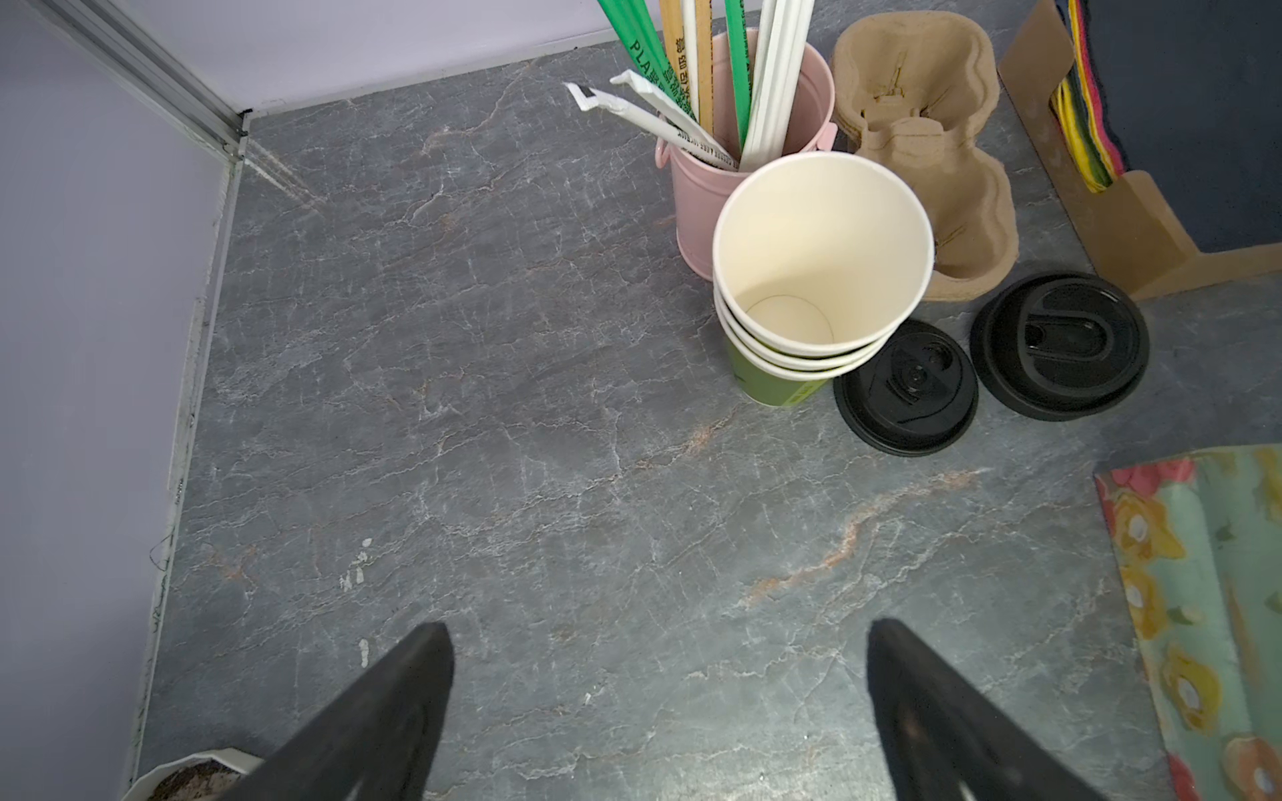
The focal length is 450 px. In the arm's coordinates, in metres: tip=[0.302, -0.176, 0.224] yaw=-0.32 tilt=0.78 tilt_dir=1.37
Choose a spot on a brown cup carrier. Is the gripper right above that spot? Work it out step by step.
Brown cup carrier: at (915, 68)
Where the gripper would land: (680, 582)
Offset right in the picture ≈ 0.188 m
Offset up in the picture ≈ 0.345 m
Picture right, in the arm's axes = (cos(yaw), sin(yaw)) = (cos(-0.32), sin(-0.32)) = (0.949, -0.315)
Picture up, in the arm's axes = (-sin(yaw), cos(yaw)) = (0.315, 0.949)
Move = offset right × picture right + offset up × picture up = 0.188 × (0.949, -0.315) + 0.345 × (0.315, 0.949) = (0.287, 0.268) m
Goal = tip + move = (0.302, -0.176) + (0.287, 0.268) = (0.589, 0.092) m
Length of the move = √(0.287² + 0.268²) = 0.393 m
Lined up (within 0.02 m)? 0.393 ≥ 0.02, so no
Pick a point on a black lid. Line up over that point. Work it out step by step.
Black lid: at (910, 398)
Where the gripper would land: (680, 582)
Offset right in the picture ≈ 0.151 m
Offset up in the picture ≈ 0.105 m
Picture right, in the arm's axes = (cos(yaw), sin(yaw)) = (cos(-0.32), sin(-0.32)) = (0.949, -0.315)
Picture up, in the arm's axes = (-sin(yaw), cos(yaw)) = (0.315, 0.949)
Move = offset right × picture right + offset up × picture up = 0.151 × (0.949, -0.315) + 0.105 × (0.315, 0.949) = (0.176, 0.052) m
Goal = tip + move = (0.302, -0.176) + (0.176, 0.052) = (0.478, -0.124) m
Length of the move = √(0.176² + 0.052²) = 0.184 m
Already lined up (within 0.02 m)? 0.184 ≥ 0.02, so no
